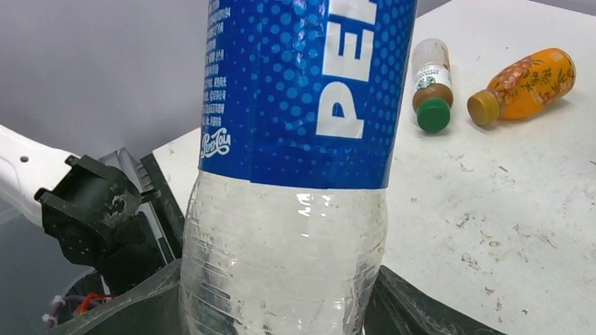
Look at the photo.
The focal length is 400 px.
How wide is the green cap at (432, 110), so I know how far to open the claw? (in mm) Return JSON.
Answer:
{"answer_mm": 39}
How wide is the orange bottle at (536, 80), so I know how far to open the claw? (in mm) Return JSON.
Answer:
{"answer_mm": 66}
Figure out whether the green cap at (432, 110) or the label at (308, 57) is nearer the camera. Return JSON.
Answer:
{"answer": "label"}
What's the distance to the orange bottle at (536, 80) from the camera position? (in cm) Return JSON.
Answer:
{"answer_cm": 47.4}
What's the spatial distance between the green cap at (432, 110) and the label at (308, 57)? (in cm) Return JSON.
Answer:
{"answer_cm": 46.2}
